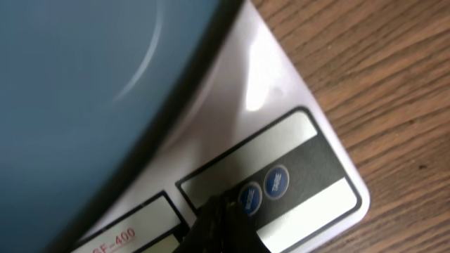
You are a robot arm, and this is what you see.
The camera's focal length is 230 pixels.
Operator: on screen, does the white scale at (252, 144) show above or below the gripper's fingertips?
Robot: Above
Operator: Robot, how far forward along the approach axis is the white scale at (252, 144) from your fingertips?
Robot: About 17 millimeters
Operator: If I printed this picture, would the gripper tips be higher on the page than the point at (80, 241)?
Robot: Yes
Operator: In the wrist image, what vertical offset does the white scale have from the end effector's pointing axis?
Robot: 21 millimeters up
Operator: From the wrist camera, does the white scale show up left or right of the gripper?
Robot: Right
